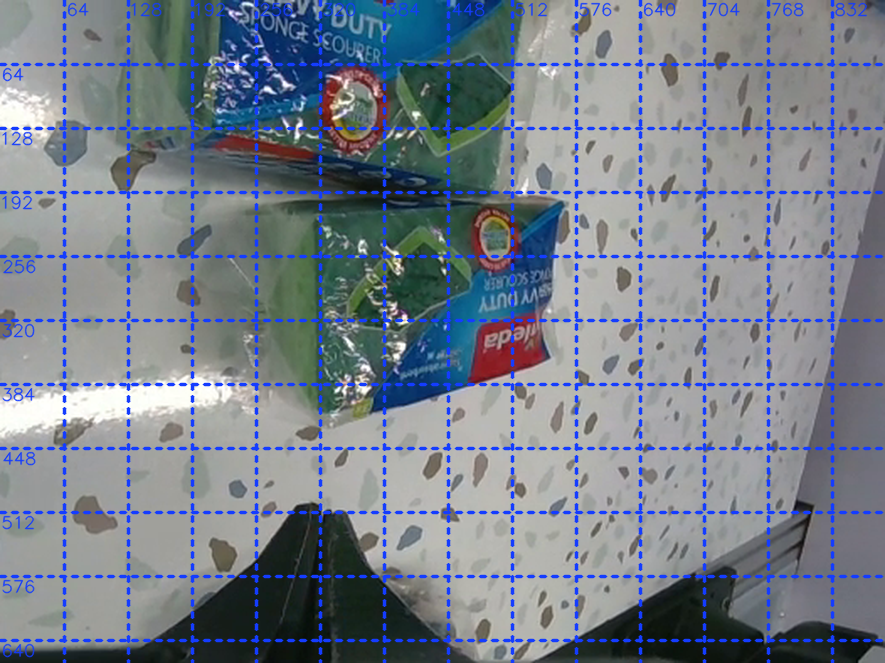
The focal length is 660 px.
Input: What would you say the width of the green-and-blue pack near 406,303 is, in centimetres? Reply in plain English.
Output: My estimate is 7.0 centimetres.
